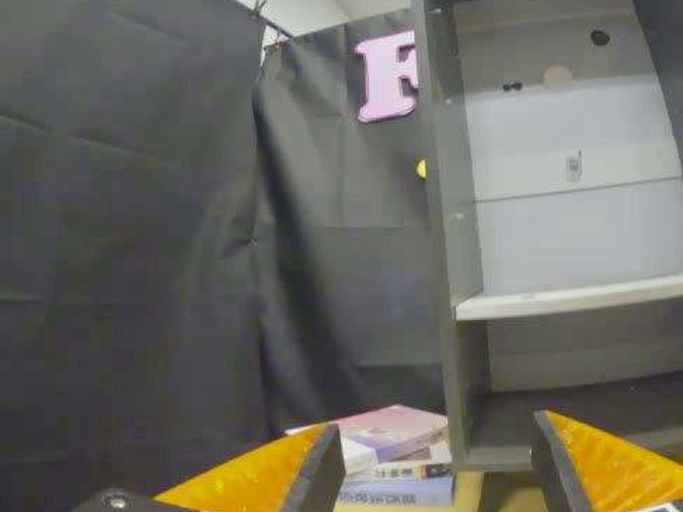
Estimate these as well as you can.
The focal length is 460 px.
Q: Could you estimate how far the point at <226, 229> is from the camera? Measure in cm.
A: 32.8 cm
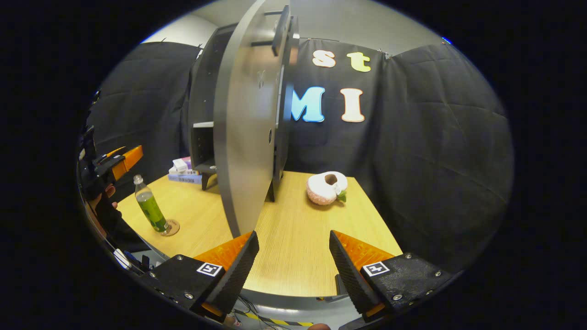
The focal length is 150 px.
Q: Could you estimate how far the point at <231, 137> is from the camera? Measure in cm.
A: 13.1 cm
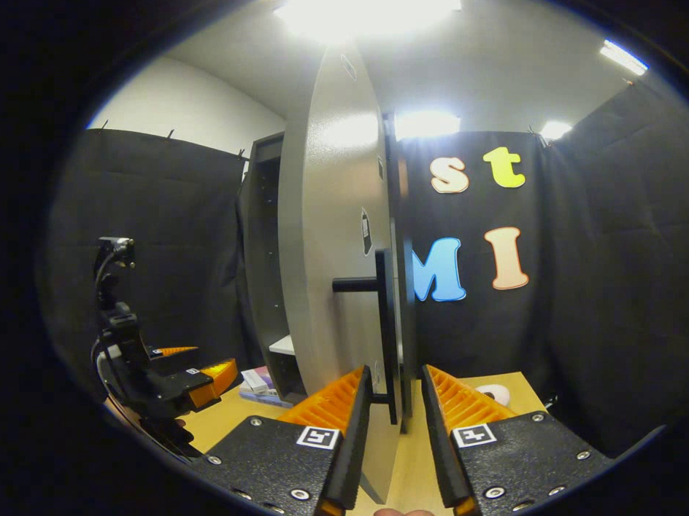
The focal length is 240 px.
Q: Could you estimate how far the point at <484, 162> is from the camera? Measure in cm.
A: 92.5 cm
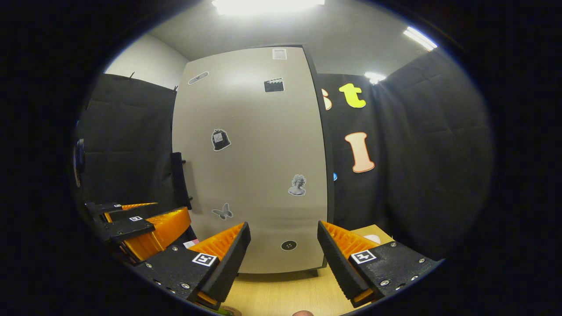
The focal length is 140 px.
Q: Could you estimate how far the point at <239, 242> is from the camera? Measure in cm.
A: 10.6 cm
